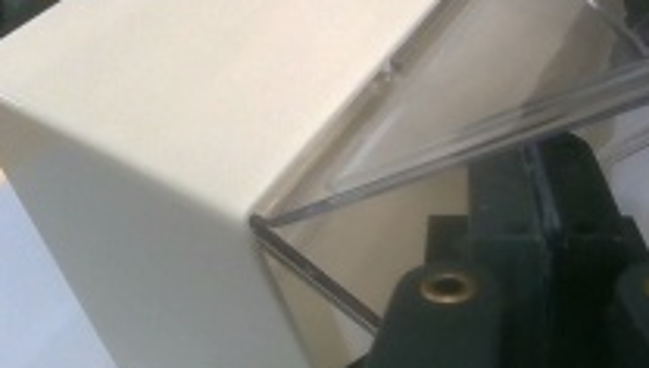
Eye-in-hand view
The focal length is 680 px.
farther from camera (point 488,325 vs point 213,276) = Point 213,276.
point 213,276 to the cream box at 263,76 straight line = 0.04 metres.
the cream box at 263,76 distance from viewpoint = 0.13 metres.
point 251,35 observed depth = 0.14 metres.
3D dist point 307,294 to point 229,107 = 0.04 metres.
